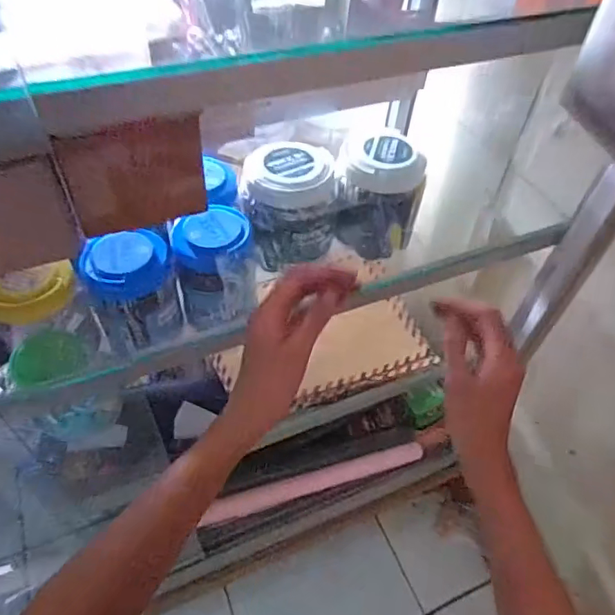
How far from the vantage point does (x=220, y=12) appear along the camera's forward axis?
1.172 meters

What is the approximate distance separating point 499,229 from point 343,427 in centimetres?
38.8

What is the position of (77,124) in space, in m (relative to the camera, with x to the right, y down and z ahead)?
(-0.178, -0.142, 0.393)

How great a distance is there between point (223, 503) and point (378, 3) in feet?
2.253

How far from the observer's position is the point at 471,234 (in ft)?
2.510

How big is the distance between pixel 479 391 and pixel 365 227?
0.417 meters

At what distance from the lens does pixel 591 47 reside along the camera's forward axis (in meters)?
0.270

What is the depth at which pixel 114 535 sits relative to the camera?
1.071ft

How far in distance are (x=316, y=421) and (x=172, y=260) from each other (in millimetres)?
266

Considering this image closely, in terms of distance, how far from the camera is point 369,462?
2.745 feet

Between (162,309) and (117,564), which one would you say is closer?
(117,564)

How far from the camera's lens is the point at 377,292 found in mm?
486

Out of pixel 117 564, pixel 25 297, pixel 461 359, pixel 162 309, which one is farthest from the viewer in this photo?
pixel 162 309

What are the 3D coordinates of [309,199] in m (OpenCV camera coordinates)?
(0.003, -0.145, 0.678)

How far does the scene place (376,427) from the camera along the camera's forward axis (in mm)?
836

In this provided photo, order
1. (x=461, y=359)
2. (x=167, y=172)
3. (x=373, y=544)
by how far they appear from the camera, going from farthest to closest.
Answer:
1. (x=373, y=544)
2. (x=167, y=172)
3. (x=461, y=359)

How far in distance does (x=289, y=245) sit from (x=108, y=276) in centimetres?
24.7

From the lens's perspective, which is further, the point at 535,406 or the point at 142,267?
the point at 535,406

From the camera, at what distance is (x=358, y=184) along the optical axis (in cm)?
69.7

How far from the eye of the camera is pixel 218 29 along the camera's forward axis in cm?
120.2

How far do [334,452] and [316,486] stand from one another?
2.42 inches

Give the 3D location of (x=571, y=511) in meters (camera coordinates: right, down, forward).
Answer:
(0.400, 0.309, 0.767)

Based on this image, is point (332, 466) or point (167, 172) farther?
point (332, 466)
